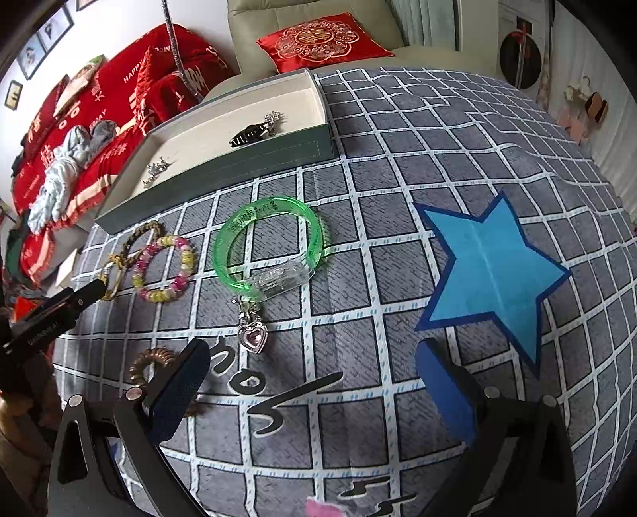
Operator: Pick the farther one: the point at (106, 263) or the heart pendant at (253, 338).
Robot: point at (106, 263)
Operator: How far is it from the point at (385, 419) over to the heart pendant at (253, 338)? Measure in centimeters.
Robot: 8.7
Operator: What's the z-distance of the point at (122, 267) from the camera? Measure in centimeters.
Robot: 19.4
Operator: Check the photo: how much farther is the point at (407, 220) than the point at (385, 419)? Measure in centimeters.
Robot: 5.1
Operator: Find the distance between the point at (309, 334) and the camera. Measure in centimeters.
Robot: 13.2
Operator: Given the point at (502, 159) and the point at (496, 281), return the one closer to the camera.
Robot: point at (496, 281)
